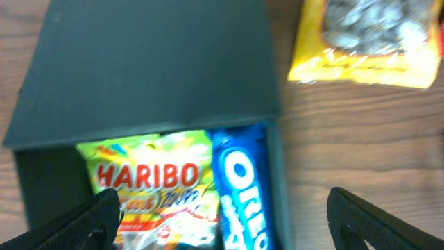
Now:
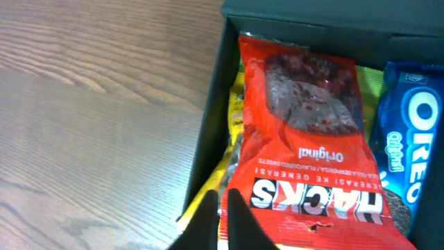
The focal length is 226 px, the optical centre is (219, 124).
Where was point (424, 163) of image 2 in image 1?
[259, 215]
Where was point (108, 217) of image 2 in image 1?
out of view
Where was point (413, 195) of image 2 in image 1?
[261, 246]
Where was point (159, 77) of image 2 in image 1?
hidden
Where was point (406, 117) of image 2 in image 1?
[227, 180]
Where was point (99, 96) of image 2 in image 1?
out of view
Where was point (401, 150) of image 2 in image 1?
[235, 211]
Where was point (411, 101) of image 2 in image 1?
[226, 164]
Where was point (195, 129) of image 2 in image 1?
hidden
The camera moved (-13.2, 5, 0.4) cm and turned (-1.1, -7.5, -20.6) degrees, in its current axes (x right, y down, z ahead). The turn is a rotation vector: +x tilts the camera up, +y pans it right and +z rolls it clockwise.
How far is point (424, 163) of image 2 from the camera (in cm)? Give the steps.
Same point in image 1: (259, 215)
Lens distortion: small
With the camera's turn undone = (259, 215) rotated by (1.1, 7.5, 20.6) degrees = (254, 226)
Parallax in x = 254 - 424 = -170 px
Pixels from centre = 254 - 219 = 35 px
Depth = (focal length * move right - pixels from centre * move ahead) / parallax = (226 * (-13.2) - 35 * 0.4) / (-170) = (-2983.2 - 14) / (-170) = -2997.2 / (-170) = 17.6 cm
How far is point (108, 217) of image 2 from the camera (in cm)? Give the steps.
Same point in image 1: out of view, so can't triangulate
Depth by eye: about 32.2 cm
